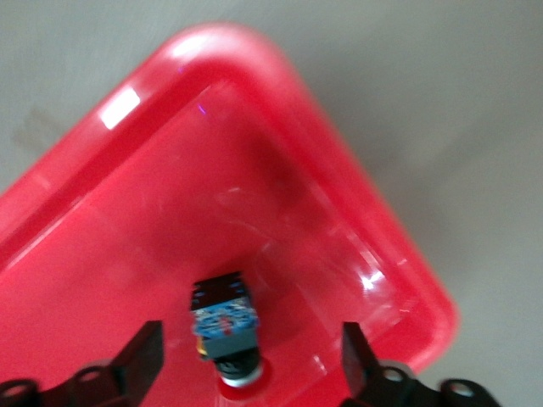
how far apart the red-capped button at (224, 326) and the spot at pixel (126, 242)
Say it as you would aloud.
eight centimetres
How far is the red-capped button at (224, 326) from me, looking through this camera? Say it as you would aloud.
twenty centimetres
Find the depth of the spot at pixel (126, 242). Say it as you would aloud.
nineteen centimetres
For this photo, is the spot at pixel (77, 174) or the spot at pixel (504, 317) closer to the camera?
the spot at pixel (77, 174)
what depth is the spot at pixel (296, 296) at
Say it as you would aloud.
twenty-three centimetres
